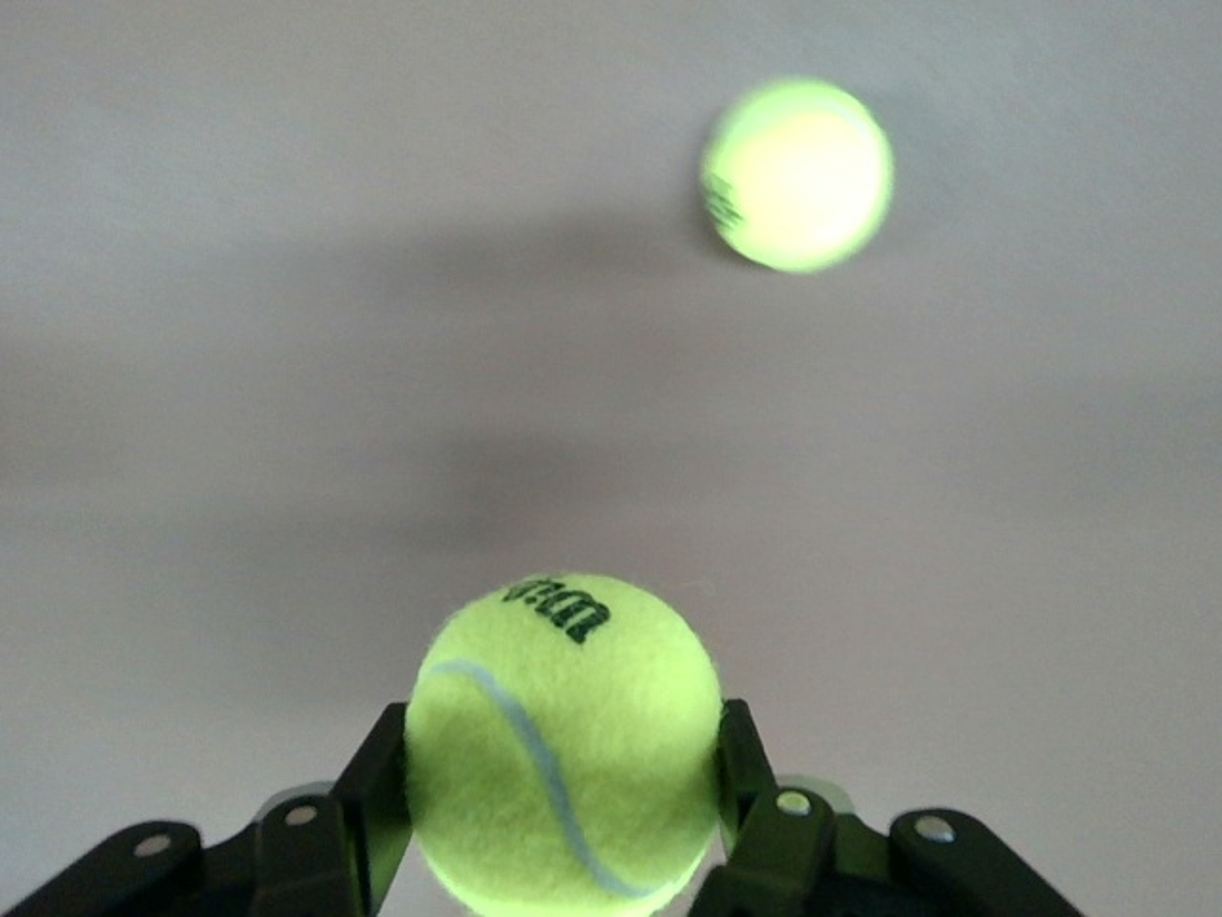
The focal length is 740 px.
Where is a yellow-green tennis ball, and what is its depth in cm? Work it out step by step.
Position in the image: (795, 172)
Endpoints: (798, 81), (798, 272)
Size in pixels = 272 - 81 = 191 px
Actual size ≈ 6.6 cm
Distance = focal length × actual size / size in pixels = 740 × 6.6 / 191 = 25.6 cm
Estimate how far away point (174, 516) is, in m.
0.409
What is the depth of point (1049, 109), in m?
0.289
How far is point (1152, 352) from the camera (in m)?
0.315
